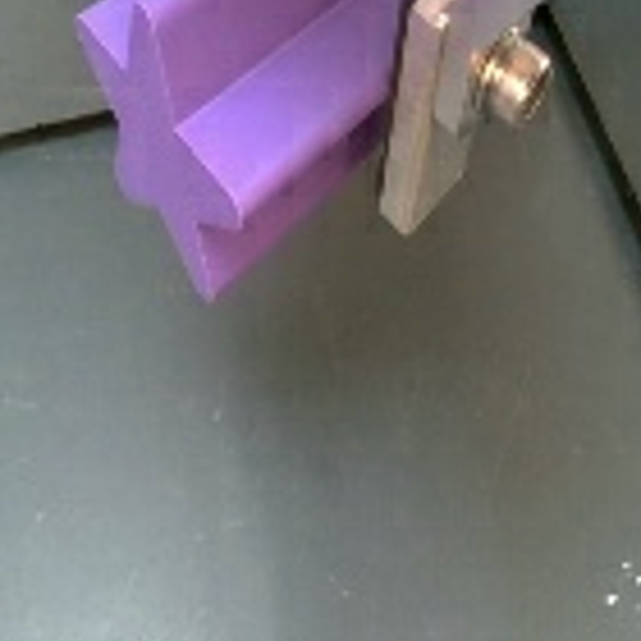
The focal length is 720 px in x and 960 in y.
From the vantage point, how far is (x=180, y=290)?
0.738 feet

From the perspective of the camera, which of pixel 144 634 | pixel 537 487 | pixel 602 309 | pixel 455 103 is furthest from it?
pixel 602 309

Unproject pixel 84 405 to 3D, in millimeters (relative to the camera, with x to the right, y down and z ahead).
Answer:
(-70, 19, 210)

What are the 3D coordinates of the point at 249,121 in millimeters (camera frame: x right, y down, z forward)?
(-12, -25, 117)

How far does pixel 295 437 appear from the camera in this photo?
21.1 cm

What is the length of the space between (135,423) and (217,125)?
0.359ft

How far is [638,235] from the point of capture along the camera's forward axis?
244 millimetres

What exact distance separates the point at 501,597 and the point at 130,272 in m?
0.130

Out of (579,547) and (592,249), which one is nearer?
(579,547)

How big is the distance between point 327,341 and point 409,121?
0.112 metres

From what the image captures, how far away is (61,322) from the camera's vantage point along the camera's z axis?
0.716ft

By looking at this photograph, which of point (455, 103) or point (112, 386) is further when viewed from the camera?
point (112, 386)

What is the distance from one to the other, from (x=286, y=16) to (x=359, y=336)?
11.0cm

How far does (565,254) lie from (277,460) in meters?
0.108

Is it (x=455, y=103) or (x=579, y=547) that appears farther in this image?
(x=579, y=547)

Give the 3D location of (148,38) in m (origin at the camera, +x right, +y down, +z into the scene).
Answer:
(-0.028, -0.034, 0.111)

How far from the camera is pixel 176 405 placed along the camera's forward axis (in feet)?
0.695

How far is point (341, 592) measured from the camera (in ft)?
0.646

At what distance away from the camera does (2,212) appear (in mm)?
231

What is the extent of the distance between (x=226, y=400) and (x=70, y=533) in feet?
0.167

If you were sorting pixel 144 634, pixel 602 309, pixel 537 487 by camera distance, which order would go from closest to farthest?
pixel 144 634, pixel 537 487, pixel 602 309

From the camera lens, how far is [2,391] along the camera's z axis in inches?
8.23

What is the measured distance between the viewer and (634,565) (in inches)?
8.07
